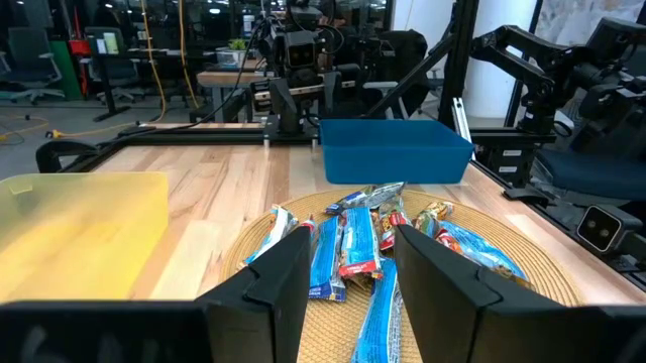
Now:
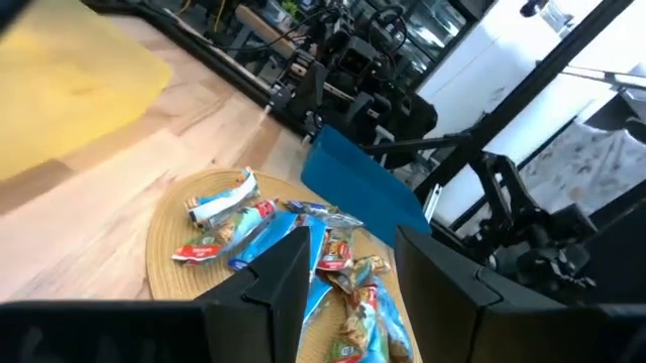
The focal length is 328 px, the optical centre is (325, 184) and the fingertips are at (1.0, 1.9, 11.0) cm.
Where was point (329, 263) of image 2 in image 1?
[390, 239]
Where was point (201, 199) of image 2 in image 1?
[248, 258]
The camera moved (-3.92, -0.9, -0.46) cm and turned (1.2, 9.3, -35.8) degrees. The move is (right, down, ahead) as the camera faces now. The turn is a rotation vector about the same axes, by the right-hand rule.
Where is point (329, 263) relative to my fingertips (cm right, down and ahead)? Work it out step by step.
In image 1: (390, 239)
Lens distortion: small
With the camera's turn undone = (390, 239) rotated by (-1.2, -9.3, 35.8) degrees = (293, 257)
Shift in x = 293 − 329 = -36 px
Pixels from centre = 293 − 325 = -32 px
Depth = (focal length × move right − pixels from centre × move ahead) ÷ shift = (328 × (-3.92) − (-32) × (-0.46)) ÷ (-36) = (-1285.76 − 14.72) ÷ (-36) = -1300.48 ÷ (-36) = 36.1 cm
Right of the camera = (x − centre x) × depth ÷ focal length = (329 − 325) × 36.1 ÷ 328 = 0.4 cm
Down from the camera = (y − centre y) × depth ÷ focal length = (263 − 184) × 36.1 ÷ 328 = 8.7 cm
From the fingertips = (right, down, depth) − fingertips = (0.4, 8.7, 36.1) − (1.0, 1.9, 11.0) = (-0.6, 6.8, 25.1) cm
If I closed now, would that point be between the fingertips? no
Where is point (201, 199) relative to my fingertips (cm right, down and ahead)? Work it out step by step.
In image 1: (248, 258)
Lens distortion: small
With the camera's turn undone = (248, 258) rotated by (-1.2, -9.3, 35.8) degrees = (158, 190)
Shift in x = 158 − 201 = -43 px
Pixels from centre = 158 − 325 = -167 px
Depth = (focal length × move right − pixels from centre × move ahead) ÷ shift = (328 × (-3.92) − (-167) × (-0.46)) ÷ (-43) = (-1285.76 − 76.82) ÷ (-43) = -1362.58 ÷ (-43) = 31.7 cm
Right of the camera = (x − centre x) × depth ÷ focal length = (201 − 325) × 31.7 ÷ 328 = -12.0 cm
Down from the camera = (y − centre y) × depth ÷ focal length = (199 − 184) × 31.7 ÷ 328 = 1.4 cm
From the fingertips = (right, down, depth) − fingertips = (-12.0, 1.4, 31.7) − (1.0, 1.9, 11.0) = (-13.0, -0.5, 20.7) cm
If I closed now, would that point be between the fingertips? no
